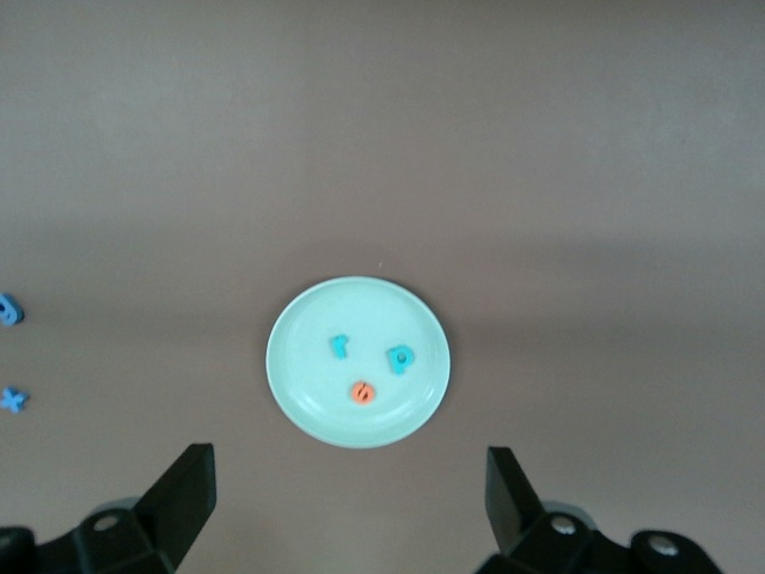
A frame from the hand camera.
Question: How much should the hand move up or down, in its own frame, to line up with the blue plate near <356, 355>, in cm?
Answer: down by 5.5 centimeters

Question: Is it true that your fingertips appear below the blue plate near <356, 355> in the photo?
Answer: yes

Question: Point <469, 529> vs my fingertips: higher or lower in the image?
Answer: lower

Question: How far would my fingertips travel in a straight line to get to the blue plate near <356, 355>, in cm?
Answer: around 35.4 centimeters

